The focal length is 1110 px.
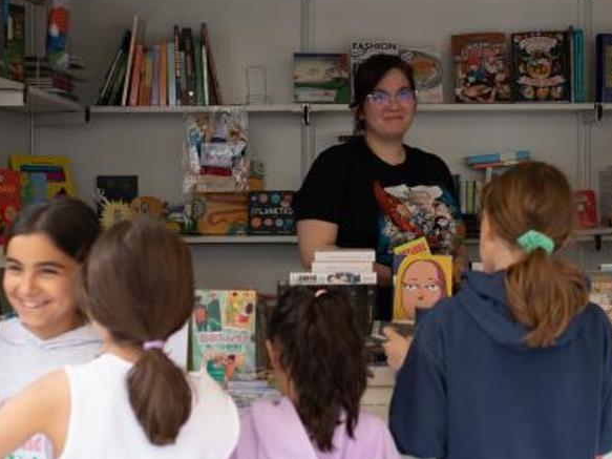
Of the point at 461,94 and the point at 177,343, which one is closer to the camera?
the point at 177,343

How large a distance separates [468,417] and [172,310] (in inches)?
25.5

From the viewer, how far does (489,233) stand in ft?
6.77

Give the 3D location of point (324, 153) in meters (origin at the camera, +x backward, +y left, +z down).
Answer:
(-3.48, -0.06, -0.24)

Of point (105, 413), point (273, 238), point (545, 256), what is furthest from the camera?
point (273, 238)

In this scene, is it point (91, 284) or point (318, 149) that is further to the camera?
point (318, 149)

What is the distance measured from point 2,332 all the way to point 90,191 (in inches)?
123

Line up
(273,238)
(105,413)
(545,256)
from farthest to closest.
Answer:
(273,238), (545,256), (105,413)

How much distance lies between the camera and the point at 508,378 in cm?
202

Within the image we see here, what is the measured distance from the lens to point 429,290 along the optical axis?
9.04 feet

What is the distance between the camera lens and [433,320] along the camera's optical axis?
2086mm

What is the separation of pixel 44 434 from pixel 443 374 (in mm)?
747

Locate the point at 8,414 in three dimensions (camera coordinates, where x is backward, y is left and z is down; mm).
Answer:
(-1637, 430, 268)

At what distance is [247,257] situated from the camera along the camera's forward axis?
5.07 meters

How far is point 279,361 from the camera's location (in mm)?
1925

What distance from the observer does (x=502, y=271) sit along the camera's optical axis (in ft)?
6.65

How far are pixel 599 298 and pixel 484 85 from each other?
2290mm

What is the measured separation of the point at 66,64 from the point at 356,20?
4.43ft

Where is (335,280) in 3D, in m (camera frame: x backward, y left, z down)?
(-2.71, -0.07, 0.13)

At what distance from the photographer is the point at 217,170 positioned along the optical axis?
4805 millimetres

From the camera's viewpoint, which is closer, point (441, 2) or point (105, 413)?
point (105, 413)

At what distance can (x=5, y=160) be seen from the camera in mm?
4572

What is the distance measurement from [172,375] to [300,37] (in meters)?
3.57
